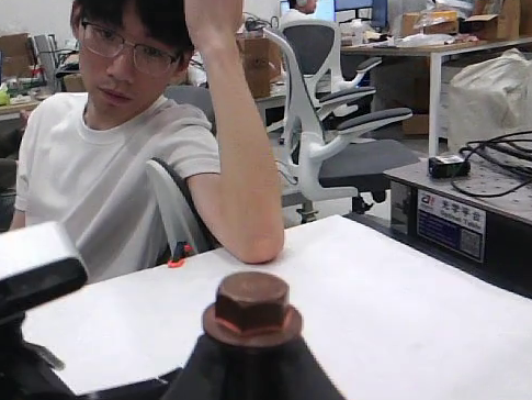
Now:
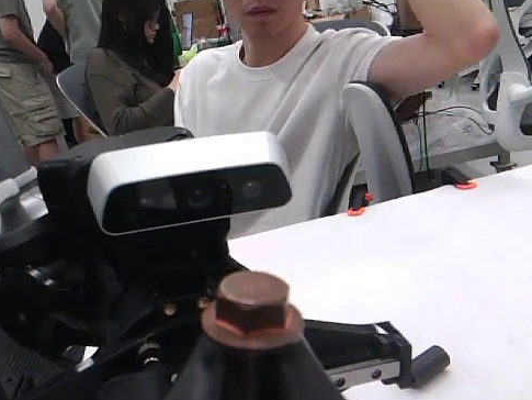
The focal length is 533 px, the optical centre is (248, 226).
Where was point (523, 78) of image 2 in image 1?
[319, 138]
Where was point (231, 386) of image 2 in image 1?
on the gripper
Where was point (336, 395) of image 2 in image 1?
on the gripper
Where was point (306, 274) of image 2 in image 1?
[128, 330]
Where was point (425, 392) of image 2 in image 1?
out of view
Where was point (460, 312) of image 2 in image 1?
hidden
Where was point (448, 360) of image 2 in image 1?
out of view
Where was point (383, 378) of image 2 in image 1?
out of view
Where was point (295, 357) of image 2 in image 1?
on the gripper
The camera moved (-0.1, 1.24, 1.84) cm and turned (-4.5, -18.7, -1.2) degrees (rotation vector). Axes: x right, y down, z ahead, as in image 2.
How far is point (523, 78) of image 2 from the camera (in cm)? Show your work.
Same point in image 1: (319, 138)
Lens distortion: small
Without the rotation = (319, 138) rotated by (4.5, 18.7, 1.2) degrees = (517, 86)
Disparity in y = 86 - 78 = 8 px, too small to triangulate
Estimated depth: about 169.5 cm
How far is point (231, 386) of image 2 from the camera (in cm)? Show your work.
Same point in image 1: it moves with the camera, so can't triangulate
Estimated depth: about 9.2 cm
